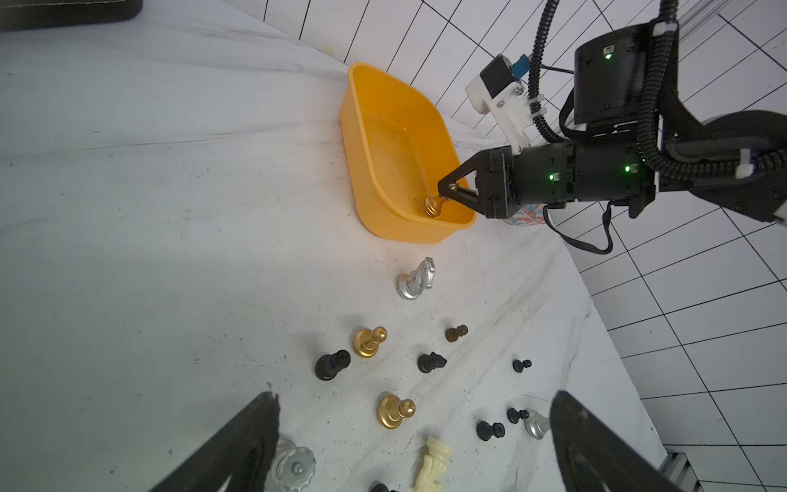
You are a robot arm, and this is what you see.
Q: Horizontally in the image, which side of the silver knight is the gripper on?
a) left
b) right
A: a)
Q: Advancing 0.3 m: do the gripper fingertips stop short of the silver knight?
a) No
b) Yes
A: a)
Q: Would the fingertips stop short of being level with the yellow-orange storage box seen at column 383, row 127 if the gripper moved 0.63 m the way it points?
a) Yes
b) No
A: b)
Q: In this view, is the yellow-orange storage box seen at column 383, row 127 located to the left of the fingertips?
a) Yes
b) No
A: a)
